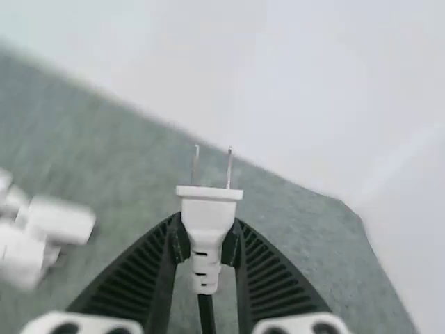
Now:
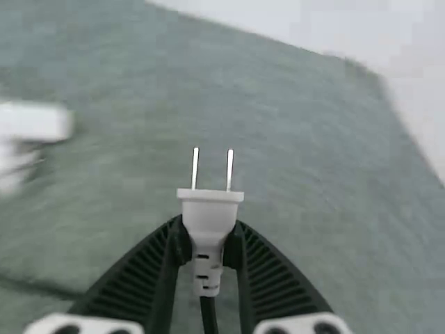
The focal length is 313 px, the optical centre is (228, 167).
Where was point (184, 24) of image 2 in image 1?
[199, 155]
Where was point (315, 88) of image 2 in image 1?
[303, 221]
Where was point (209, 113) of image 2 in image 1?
hidden
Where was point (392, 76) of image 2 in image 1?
[371, 218]
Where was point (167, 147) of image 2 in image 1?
hidden
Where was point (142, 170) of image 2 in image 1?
hidden
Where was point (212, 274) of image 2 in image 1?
moved
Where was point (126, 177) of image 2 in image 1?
hidden
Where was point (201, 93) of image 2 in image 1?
hidden
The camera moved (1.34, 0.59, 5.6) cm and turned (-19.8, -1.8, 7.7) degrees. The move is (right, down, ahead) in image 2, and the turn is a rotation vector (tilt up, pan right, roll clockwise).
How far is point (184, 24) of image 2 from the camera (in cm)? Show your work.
In image 1: (199, 155)
Lens distortion: small
With the camera's turn undone = (199, 155) rotated by (19.8, 1.8, -7.7) degrees = (198, 45)
Parallax in y = 45 - 24 = 21 px
Pixels from centre = 45 - 167 = -122 px
Depth = (focal length × move down - pixels from centre × move ahead) / parallax = (313 × 0.59 - (-122) × 5.6) / 21 = (184.67 - (-683.2)) / 21 = 867.87 / 21 = 41.3 cm
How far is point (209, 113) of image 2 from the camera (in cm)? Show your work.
In image 1: hidden, so can't triangulate
Depth ≈ 33.3 cm
